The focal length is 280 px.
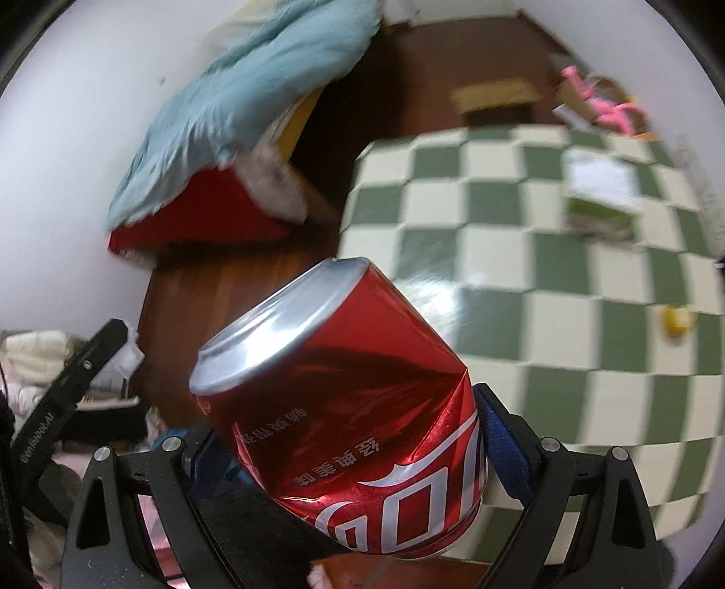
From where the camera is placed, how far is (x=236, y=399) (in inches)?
2.58

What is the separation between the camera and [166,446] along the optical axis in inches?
2.61

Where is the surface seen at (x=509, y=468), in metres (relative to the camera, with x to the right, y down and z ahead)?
(0.050, 0.053, 0.072)

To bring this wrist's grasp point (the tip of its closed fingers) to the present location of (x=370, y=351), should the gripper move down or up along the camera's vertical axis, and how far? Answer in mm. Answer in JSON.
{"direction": "up", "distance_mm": 25}

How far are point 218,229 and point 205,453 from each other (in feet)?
3.579

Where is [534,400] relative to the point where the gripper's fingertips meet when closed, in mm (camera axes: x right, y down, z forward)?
(165, 52, 90)

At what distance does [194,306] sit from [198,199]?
0.655 meters

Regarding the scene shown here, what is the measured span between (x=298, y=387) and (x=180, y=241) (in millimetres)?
1419

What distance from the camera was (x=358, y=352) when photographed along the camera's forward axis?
71mm

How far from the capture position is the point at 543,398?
0.215 metres

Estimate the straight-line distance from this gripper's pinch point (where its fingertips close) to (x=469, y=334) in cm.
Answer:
17.7

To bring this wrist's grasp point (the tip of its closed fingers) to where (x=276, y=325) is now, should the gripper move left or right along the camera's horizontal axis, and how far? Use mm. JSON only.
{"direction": "left", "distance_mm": 23}

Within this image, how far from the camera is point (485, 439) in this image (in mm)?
92

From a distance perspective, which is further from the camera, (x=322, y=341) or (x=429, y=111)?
(x=429, y=111)

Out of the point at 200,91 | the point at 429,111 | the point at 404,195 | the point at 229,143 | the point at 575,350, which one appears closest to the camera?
the point at 575,350

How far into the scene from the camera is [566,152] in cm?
26.0

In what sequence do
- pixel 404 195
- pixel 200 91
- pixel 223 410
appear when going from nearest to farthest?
pixel 223 410
pixel 404 195
pixel 200 91

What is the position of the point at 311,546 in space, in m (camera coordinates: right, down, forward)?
(-0.081, 0.399, 0.335)

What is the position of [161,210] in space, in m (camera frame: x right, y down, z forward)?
(-0.797, -0.390, 0.871)

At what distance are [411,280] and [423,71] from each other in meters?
1.491

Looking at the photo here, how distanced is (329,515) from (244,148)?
717mm

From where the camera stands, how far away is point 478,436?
0.086m

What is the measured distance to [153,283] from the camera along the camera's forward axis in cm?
158.3

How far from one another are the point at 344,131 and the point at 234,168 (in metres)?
0.721

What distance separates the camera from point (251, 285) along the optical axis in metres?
1.081

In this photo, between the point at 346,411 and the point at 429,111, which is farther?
the point at 429,111

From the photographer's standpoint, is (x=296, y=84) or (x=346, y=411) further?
(x=296, y=84)
